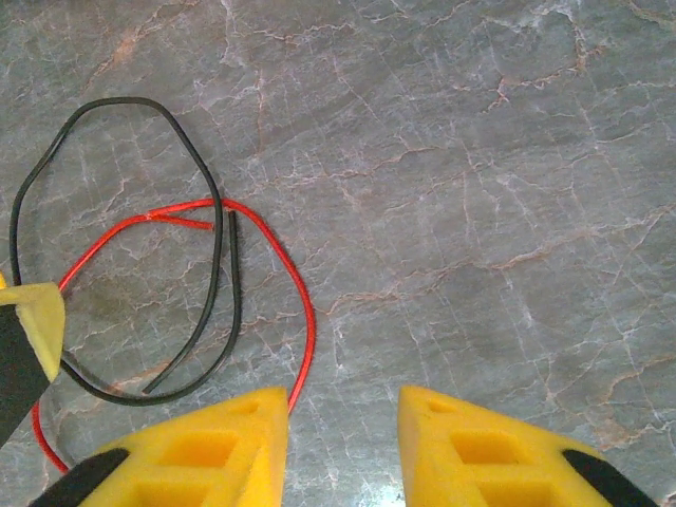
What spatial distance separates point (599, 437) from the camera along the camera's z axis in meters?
0.151

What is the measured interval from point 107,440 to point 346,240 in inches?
6.24

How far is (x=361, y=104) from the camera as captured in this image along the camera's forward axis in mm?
182

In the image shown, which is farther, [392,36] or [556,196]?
[392,36]

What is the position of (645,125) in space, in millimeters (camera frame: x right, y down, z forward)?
(114, -47, 153)

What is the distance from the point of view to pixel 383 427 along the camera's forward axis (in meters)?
0.171

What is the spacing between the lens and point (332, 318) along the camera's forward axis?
0.180 meters

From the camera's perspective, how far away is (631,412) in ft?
0.488

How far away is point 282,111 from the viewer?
7.55 inches

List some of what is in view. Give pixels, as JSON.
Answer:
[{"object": "red cable", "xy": [311, 320]}]

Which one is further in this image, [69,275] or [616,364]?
[69,275]

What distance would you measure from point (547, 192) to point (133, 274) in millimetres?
195

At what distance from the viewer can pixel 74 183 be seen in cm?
22.1

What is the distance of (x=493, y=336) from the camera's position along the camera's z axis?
16.2 centimetres

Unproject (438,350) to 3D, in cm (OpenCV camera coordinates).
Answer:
(3.9, 4.1, 16.7)

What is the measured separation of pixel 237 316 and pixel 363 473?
8.7 cm

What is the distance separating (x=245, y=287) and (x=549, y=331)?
0.425ft

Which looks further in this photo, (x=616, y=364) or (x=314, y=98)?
(x=314, y=98)
